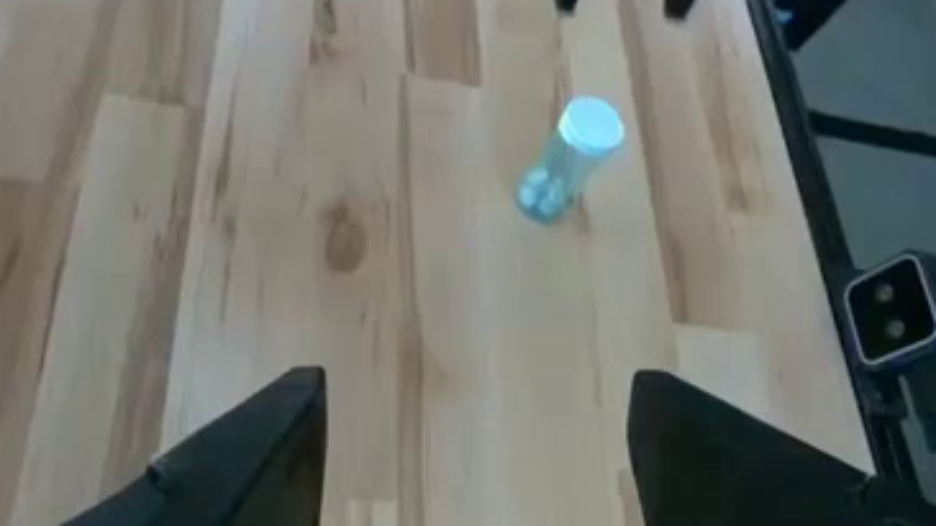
do i go right to grab the white cap located at x=593, y=127?
Options: No | Yes
Yes
What's the along-axis gap between the gripper tips and the white cap located at x=593, y=127?
Options: 6.2 cm | 24.9 cm | 12.4 cm | 3.1 cm
24.9 cm
